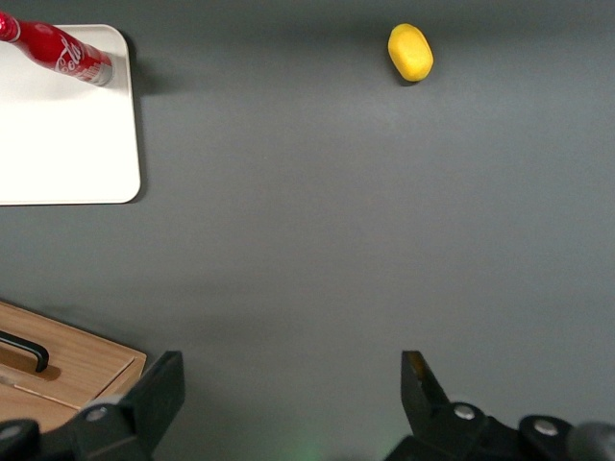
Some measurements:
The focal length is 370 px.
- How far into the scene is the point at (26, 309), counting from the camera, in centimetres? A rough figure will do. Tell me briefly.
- From the viewpoint of this photo, the point at (26, 309) is 64 centimetres away.
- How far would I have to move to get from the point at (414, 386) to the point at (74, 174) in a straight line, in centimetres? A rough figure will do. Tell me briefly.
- The distance separating the point at (414, 386) and the point at (74, 174) is roughly 65 centimetres.
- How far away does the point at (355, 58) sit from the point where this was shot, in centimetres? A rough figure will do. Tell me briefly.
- Measured from the camera, the point at (355, 58) is 58 centimetres away.
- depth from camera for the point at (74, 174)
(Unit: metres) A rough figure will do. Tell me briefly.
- The depth of the point at (74, 174) is 0.60 metres.
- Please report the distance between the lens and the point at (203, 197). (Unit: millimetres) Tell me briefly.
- Along the camera's viewing axis, the point at (203, 197) is 610 millimetres out.
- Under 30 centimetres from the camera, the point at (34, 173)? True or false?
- false
